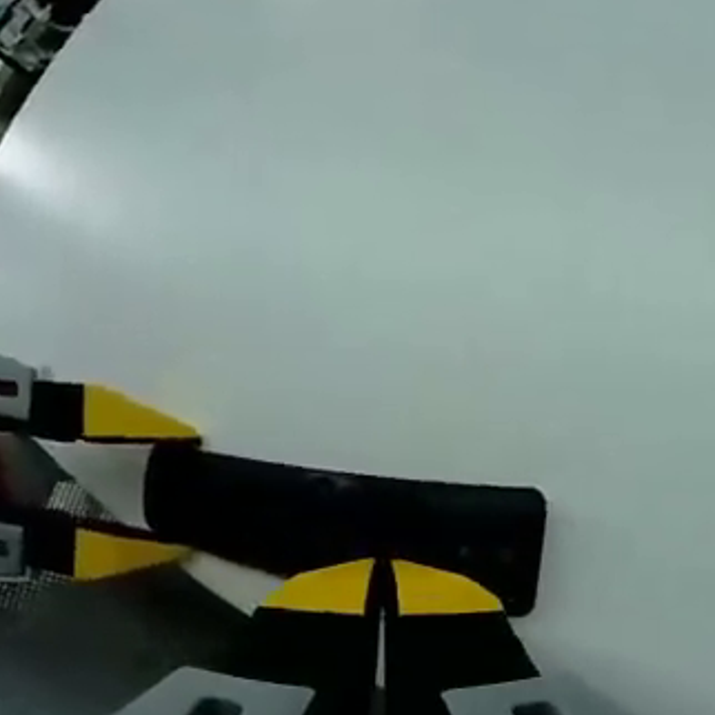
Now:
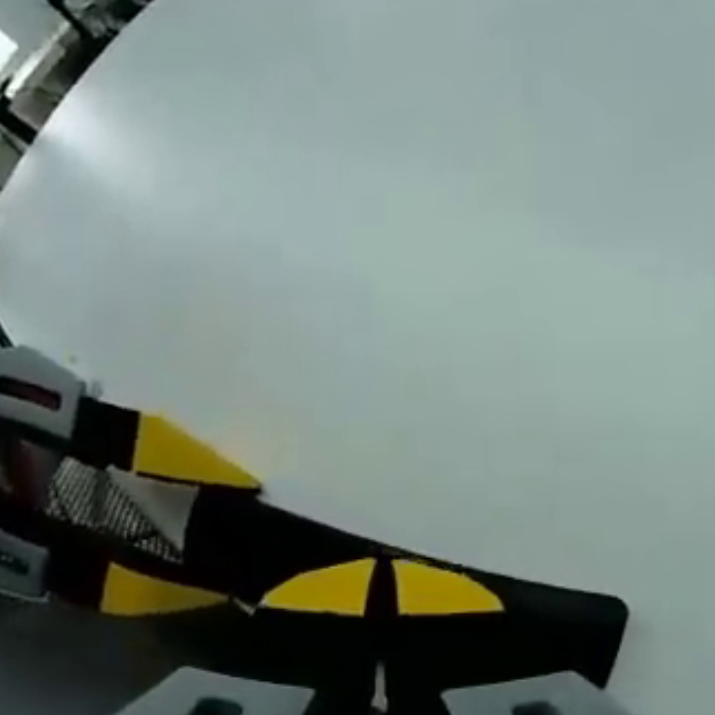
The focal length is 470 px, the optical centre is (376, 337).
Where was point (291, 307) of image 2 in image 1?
[221, 273]
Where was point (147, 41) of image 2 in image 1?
[80, 60]
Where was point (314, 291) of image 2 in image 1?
[239, 255]
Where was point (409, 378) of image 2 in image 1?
[328, 314]
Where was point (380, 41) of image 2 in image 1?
[286, 25]
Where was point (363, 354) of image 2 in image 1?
[285, 301]
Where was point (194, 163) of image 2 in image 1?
[128, 165]
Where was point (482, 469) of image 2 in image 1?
[403, 385]
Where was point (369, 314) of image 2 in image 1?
[288, 265]
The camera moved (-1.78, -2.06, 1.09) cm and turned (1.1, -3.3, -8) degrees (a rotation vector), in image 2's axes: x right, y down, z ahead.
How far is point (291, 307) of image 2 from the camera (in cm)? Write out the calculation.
In image 1: (221, 273)
Lens distortion: too large to triangulate
Estimated depth: about 19.1 cm
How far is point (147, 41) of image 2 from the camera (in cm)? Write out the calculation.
In image 1: (80, 60)
Lens distortion: too large to triangulate
Estimated depth: about 48.8 cm
